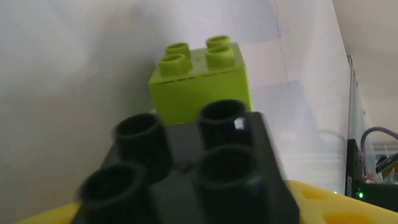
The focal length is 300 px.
would 4 cm of forward travel leave the gripper short of the lime green brick at pixel (201,80) Answer: No.
From the fingertips, how would one move along the gripper's axes to arrive at the black brick at pixel (189,183) in centimeters? Answer: Left 0.7 cm, up 2.2 cm, back 1.8 cm.
Work out how much the end effector should move sideways and vertically to point at the lime green brick at pixel (201,80). Report lengths in centimeters. Answer: Left 0.5 cm, up 3.2 cm.
